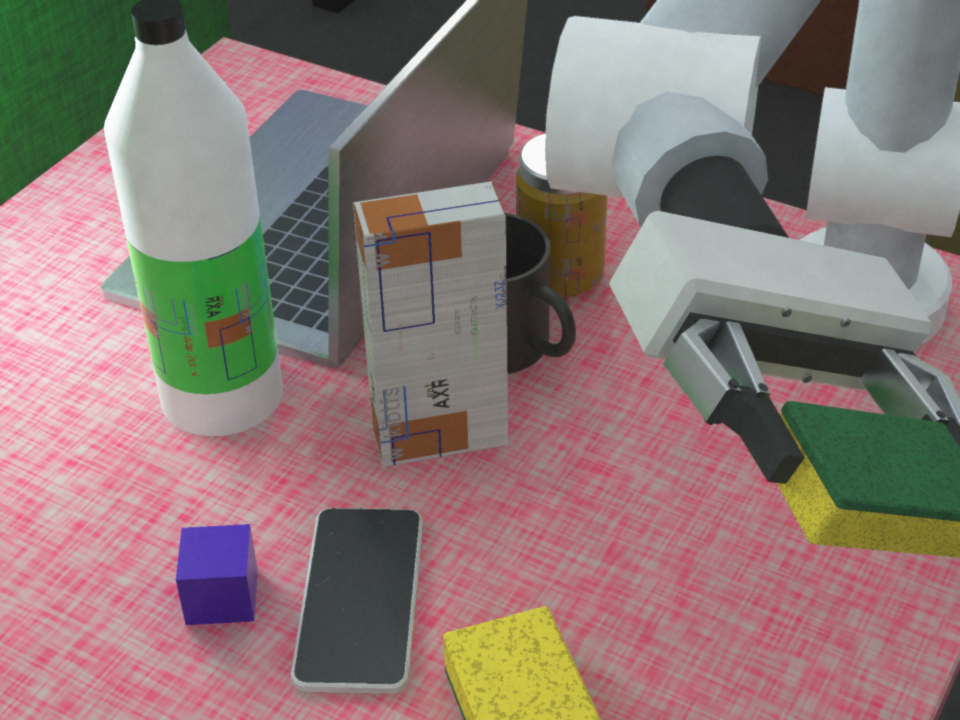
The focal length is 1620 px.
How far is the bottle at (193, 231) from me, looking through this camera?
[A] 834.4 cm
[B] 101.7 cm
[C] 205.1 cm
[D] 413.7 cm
B
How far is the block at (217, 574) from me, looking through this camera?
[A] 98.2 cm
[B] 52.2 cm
A
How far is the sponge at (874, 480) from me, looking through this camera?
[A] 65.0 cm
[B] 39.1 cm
A
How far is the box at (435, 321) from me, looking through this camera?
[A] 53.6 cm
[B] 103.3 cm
B
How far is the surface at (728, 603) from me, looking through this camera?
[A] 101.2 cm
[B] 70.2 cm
A
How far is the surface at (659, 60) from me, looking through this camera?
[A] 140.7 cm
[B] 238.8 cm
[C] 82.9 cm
C
